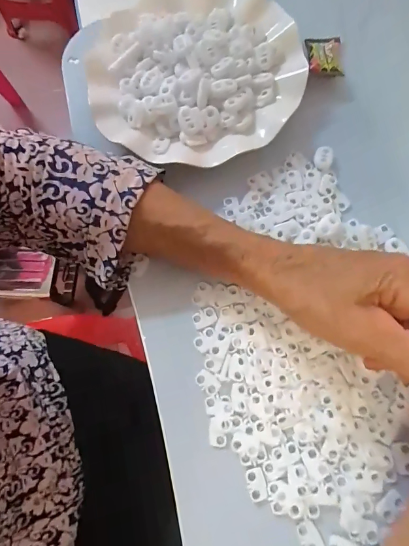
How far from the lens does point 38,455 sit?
343 mm

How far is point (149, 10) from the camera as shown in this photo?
1.073 ft

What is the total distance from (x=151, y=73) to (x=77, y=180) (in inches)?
4.98

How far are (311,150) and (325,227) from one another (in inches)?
2.74

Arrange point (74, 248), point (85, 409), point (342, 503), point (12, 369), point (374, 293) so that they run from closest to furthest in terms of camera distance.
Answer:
1. point (374, 293)
2. point (342, 503)
3. point (74, 248)
4. point (12, 369)
5. point (85, 409)

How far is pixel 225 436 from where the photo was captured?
0.844ft

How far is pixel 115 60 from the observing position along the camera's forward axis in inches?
12.02

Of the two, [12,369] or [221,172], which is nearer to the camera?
[221,172]

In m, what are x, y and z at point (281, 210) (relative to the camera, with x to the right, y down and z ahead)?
(0.061, -0.050, 0.286)

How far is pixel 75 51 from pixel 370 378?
37.3 centimetres

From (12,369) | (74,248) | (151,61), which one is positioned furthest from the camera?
(12,369)

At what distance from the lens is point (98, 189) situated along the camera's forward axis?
9.75 inches

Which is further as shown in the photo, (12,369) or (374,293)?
(12,369)

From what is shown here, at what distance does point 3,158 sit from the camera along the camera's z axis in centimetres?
24.9

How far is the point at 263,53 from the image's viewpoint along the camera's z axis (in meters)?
0.300

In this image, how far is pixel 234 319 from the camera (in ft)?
0.896

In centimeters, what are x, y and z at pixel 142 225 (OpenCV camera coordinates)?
(-4.3, -3.3, 24.7)

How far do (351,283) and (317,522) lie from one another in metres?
0.158

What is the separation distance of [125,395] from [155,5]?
17.80 inches

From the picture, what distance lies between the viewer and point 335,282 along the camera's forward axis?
0.197 metres

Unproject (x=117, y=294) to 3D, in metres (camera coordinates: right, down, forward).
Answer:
(-0.252, 0.059, 1.064)

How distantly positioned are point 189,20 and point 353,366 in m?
0.311

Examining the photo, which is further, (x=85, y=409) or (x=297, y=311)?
(x=85, y=409)
